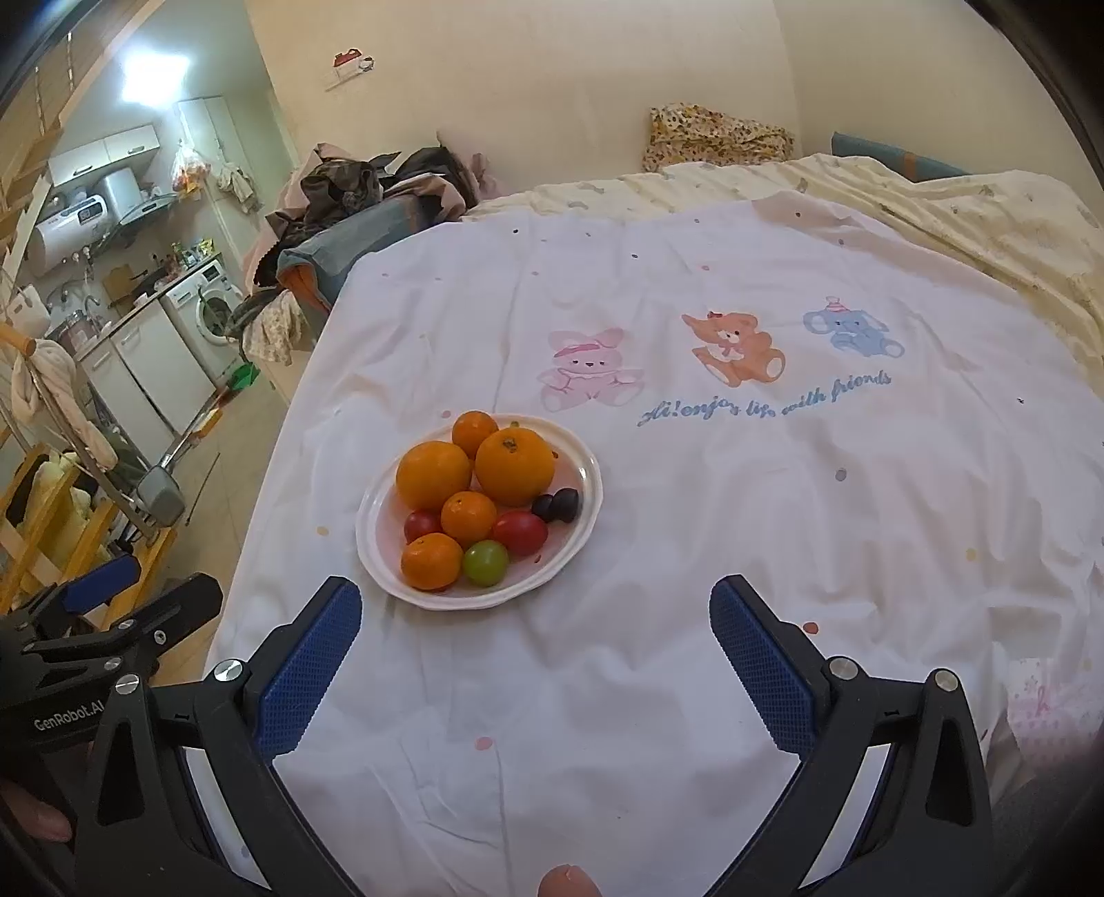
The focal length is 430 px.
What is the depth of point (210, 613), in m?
0.12
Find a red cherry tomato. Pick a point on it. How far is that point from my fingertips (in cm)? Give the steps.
Where the fingertips would meet: at (539, 576), depth ≈ 12.9 cm
Red cherry tomato: at (519, 530), depth ≈ 29.6 cm
Forward = object depth - fingertip depth = 29.6 - 12.9 = 16.7 cm
Right of the fingertips ≈ -1.3 cm
Down from the fingertips ≈ 1.4 cm
Straight-line distance = √(forward² + right² + down²) = √(16.7² + (-1.3)² + 1.4²) = 16.8 cm
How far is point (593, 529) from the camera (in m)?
0.30
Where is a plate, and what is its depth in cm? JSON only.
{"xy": [381, 515], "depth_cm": 34.1}
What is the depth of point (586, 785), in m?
0.17
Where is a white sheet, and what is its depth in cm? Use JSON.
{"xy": [588, 764], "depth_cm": 17.7}
